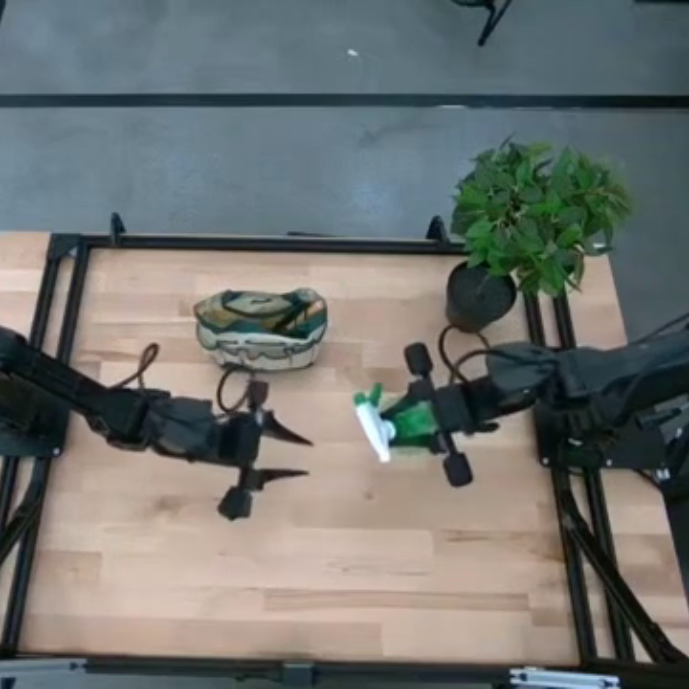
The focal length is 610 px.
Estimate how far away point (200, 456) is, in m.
0.803
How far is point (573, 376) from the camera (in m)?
0.743
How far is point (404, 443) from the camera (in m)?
0.783
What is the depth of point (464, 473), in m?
0.745
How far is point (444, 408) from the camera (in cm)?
71.6
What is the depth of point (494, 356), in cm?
69.9
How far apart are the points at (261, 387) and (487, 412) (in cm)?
29.4
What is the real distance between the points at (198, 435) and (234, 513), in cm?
13.1
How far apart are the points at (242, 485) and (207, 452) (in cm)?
6.8
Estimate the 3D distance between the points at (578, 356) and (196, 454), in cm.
50.1
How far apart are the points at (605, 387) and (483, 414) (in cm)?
14.5
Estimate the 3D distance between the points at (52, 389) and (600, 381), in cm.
65.4
